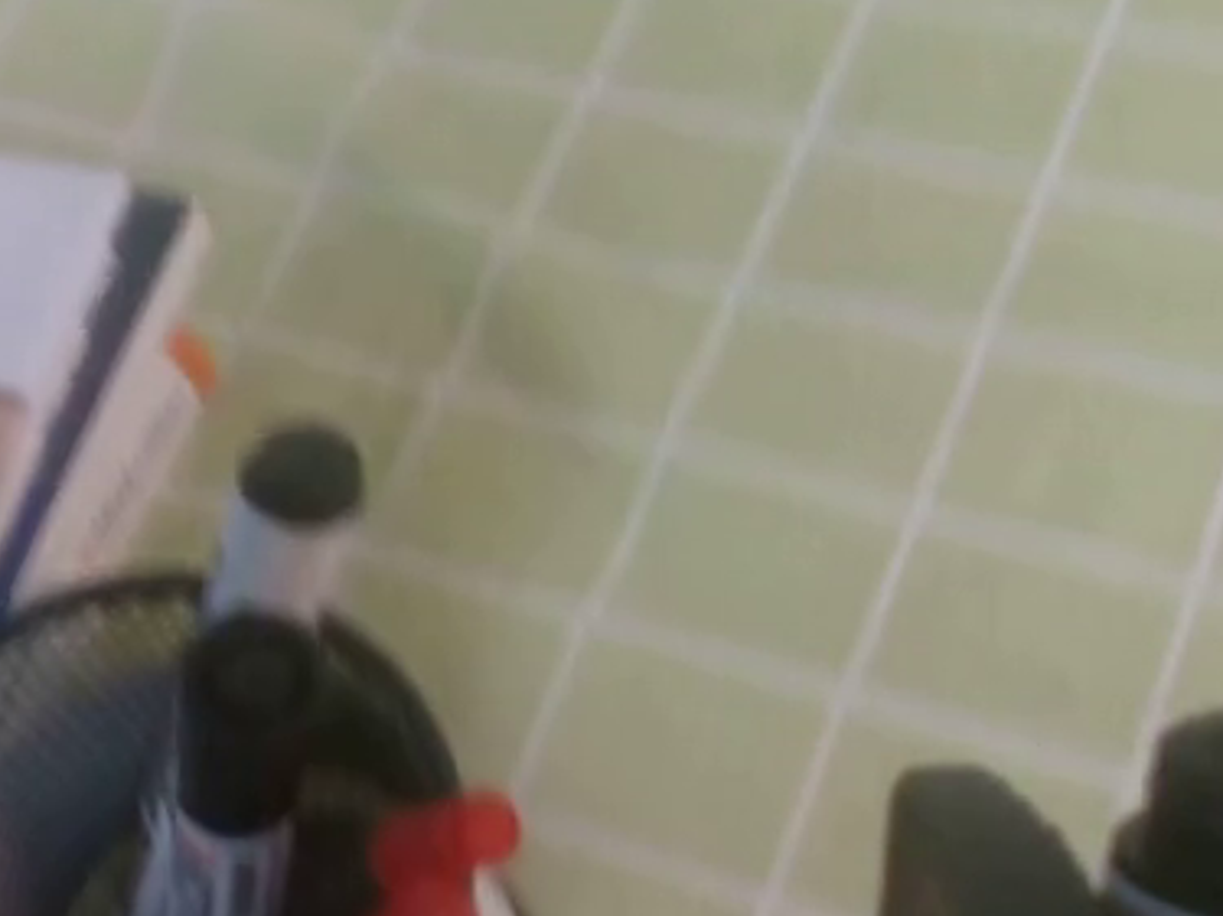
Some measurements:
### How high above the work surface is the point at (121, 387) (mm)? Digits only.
53

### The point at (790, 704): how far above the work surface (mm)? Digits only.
0

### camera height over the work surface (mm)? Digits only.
328

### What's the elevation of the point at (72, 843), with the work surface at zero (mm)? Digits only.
73

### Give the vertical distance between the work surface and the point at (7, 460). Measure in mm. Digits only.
64

